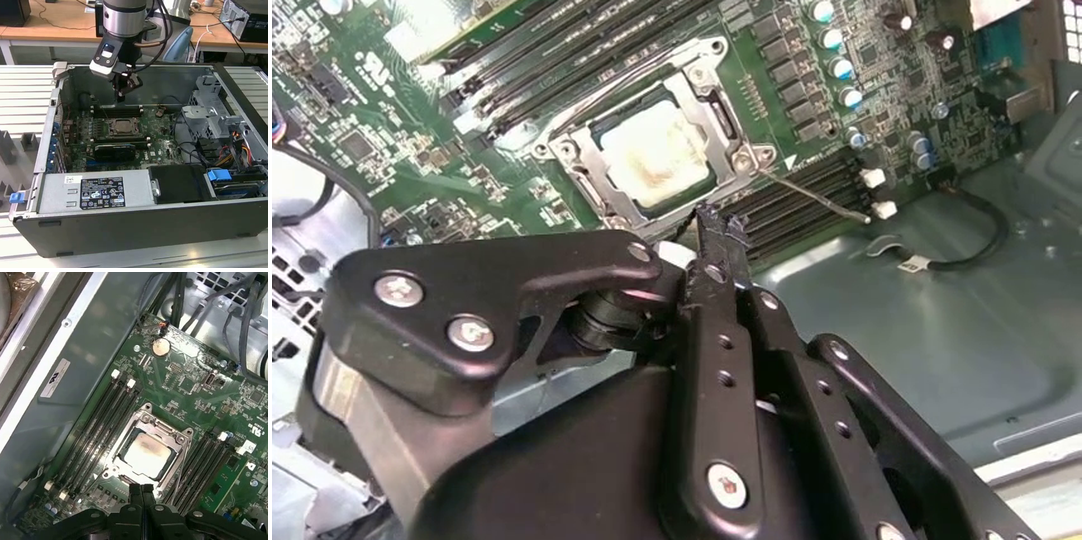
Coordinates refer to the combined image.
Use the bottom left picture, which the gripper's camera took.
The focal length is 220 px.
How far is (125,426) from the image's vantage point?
25.8 centimetres

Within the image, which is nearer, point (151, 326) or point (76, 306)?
point (76, 306)

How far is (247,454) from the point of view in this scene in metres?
0.25

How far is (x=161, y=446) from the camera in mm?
249

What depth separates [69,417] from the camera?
23.1 cm

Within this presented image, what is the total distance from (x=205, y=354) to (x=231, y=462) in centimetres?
12.3

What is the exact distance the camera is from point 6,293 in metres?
0.28

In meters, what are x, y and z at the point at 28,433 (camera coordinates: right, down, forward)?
(-0.078, 0.020, 0.161)

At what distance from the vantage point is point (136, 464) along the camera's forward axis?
25.0cm

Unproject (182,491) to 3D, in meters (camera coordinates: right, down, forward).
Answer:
(0.055, 0.098, 0.253)

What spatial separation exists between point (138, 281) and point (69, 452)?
7.61 inches

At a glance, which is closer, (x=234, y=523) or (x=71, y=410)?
(x=234, y=523)

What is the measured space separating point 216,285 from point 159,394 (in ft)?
0.46

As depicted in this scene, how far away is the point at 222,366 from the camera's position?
0.841ft

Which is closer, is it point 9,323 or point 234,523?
point 234,523

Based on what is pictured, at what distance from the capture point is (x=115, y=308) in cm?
18.1

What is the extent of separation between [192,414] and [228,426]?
43 mm
